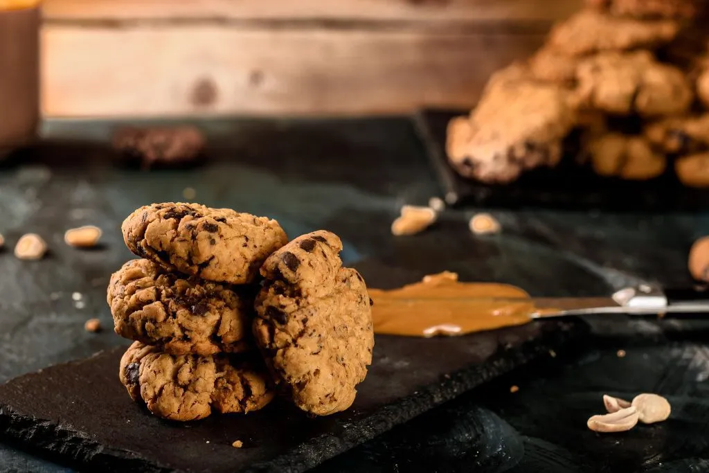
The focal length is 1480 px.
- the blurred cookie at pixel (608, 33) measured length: 6.1 centimetres
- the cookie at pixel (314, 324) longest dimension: 5.7 centimetres
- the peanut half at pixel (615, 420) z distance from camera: 49.7 centimetres
